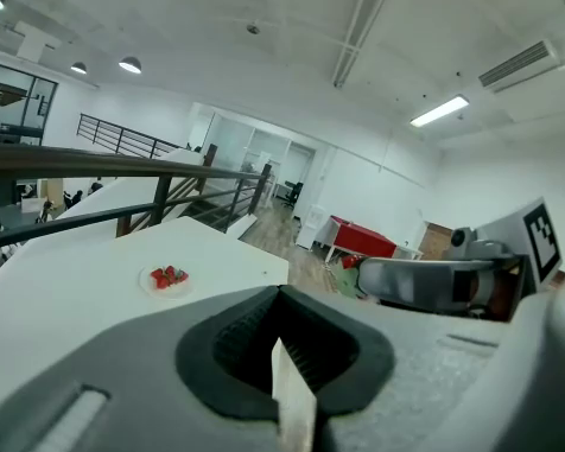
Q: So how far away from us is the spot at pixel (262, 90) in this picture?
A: about 318.3 centimetres
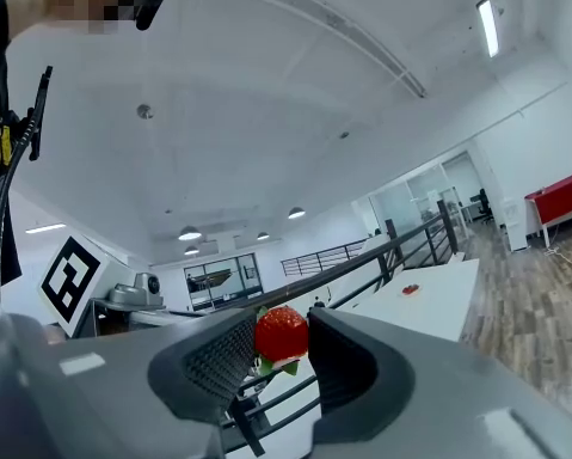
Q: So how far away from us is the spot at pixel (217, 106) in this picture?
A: about 241.4 centimetres
